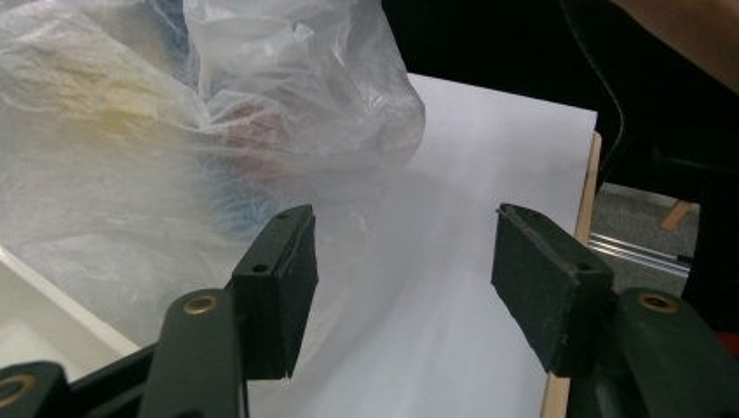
Input: Judging from the image, how far is the spot at pixel 687,340 from the spot at pixel 253,284, in meters?
Output: around 0.069 m
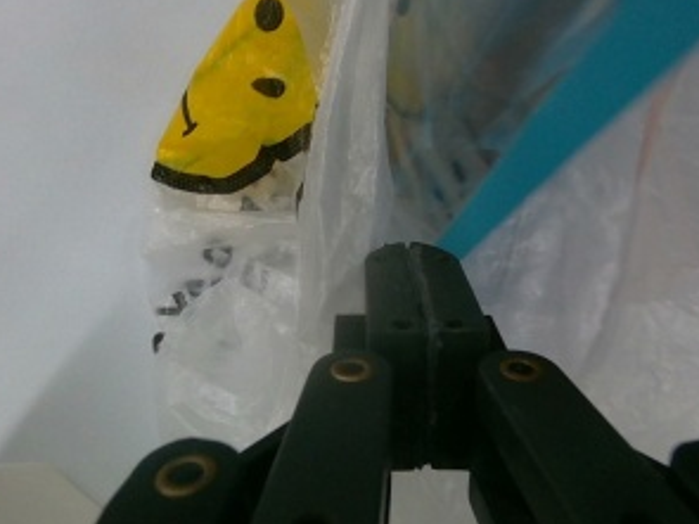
Input: Judging from the image, how far is the spot at pixel 422,432 from the spot at pixel 408,247, in meters?
Output: around 0.049 m
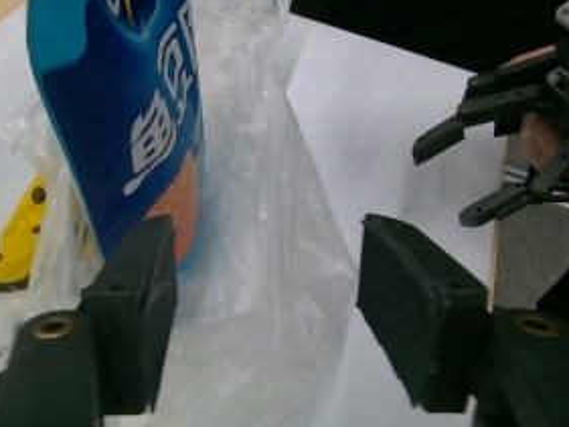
Input: Judging from the image, how far is the spot at pixel 499,75 from the spot at pixel 189,302, in meters?
Output: around 0.265 m
